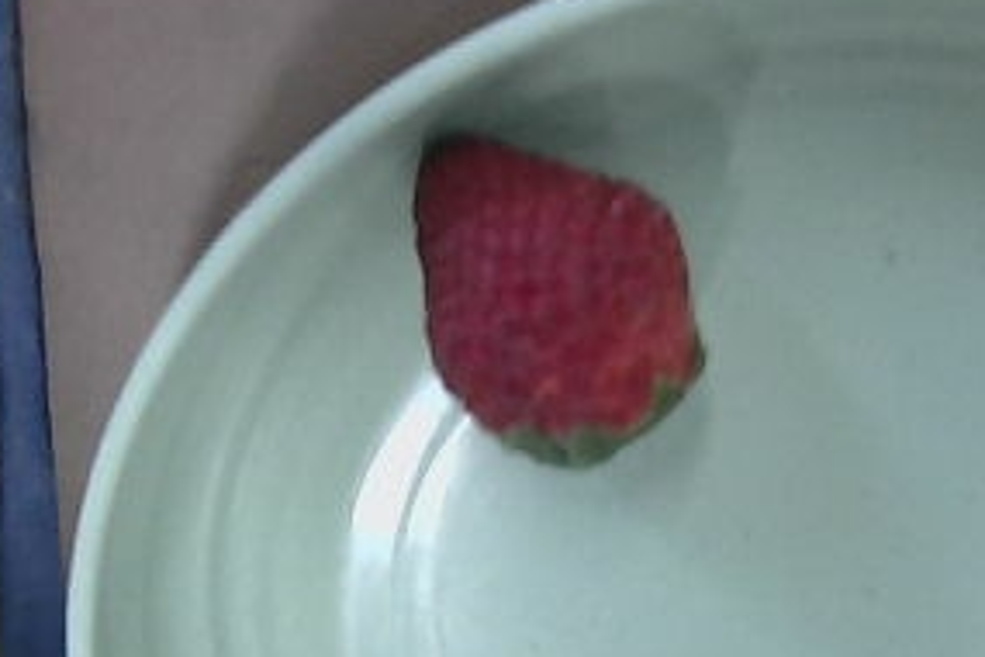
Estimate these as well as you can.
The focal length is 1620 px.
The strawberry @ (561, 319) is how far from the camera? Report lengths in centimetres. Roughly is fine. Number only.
17
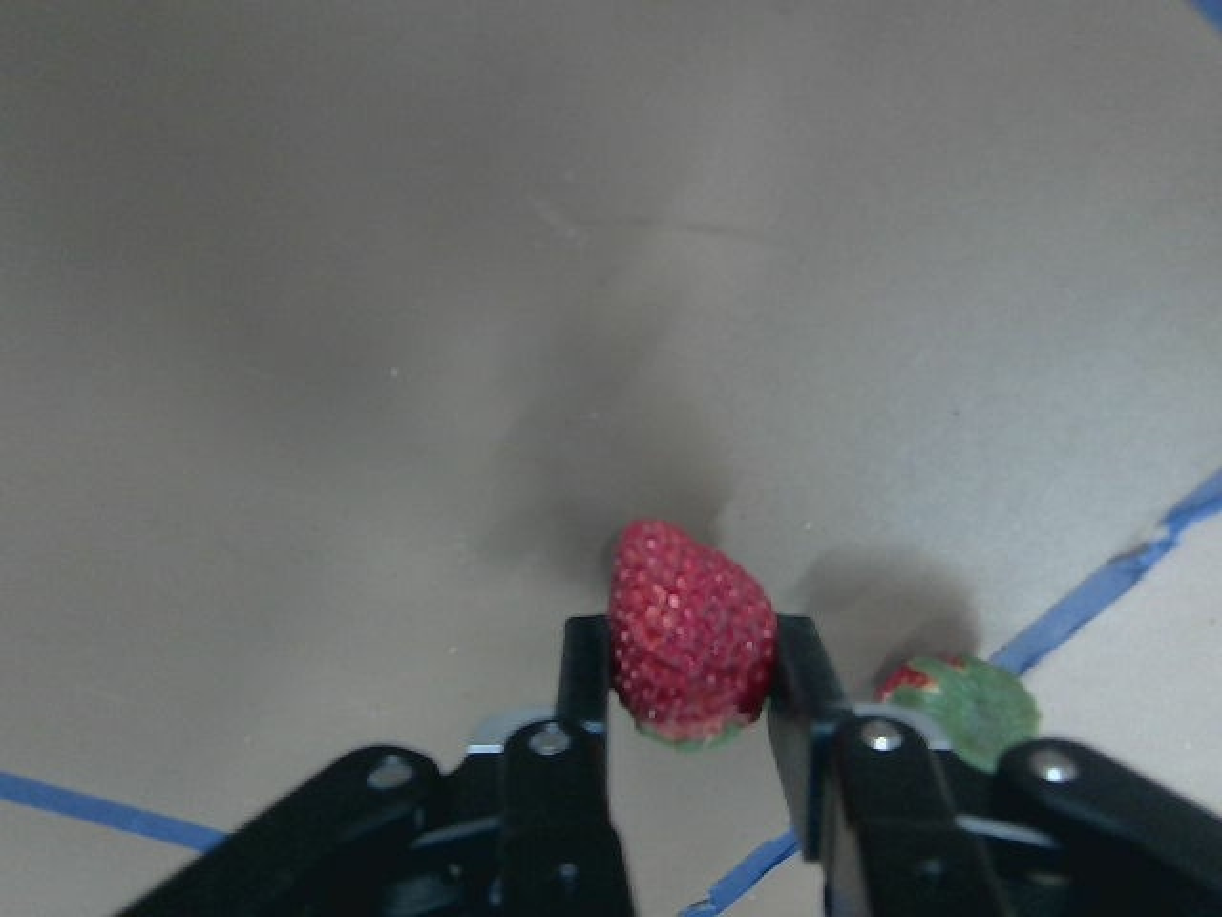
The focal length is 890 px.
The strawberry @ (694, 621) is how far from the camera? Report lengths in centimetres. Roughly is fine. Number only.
14
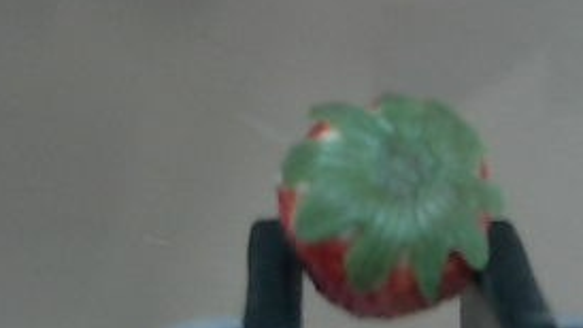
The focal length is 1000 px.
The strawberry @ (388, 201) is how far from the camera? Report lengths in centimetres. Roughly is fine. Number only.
13
